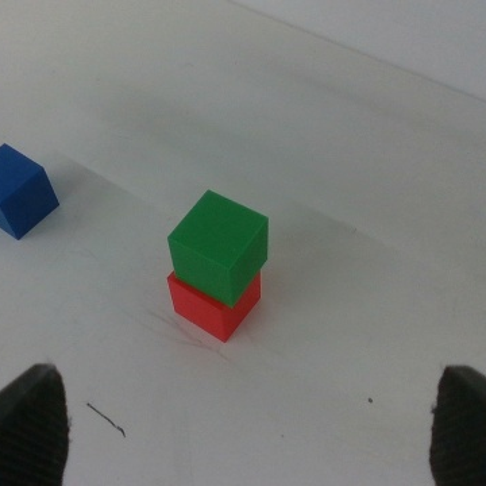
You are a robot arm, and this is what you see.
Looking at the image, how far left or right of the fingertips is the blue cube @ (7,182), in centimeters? Left 18.7 cm
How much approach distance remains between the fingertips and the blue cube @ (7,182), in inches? 15.8 in
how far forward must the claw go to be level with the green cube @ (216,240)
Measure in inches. 11.1 in
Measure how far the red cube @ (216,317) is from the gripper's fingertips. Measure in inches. 13.3 in
